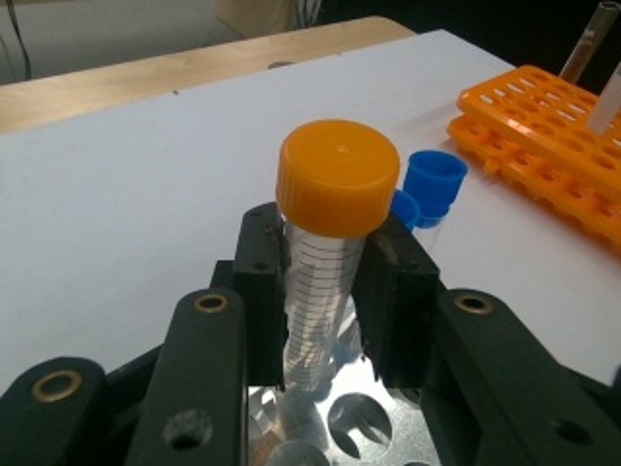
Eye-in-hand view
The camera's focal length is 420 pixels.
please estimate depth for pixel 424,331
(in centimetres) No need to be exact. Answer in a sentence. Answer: From the viewpoint of this photo, pixel 424,331 is 8 cm away.
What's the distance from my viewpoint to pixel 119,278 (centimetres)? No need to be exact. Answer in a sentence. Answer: In this image, the depth of pixel 119,278 is roughly 22 cm.
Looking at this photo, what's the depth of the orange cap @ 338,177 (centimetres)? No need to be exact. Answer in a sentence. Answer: The orange cap @ 338,177 sits 8 cm from the camera.
